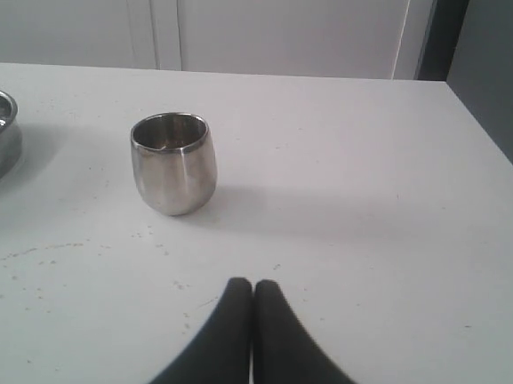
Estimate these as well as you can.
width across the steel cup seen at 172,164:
7.2 cm.
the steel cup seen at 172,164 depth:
36.3 cm.
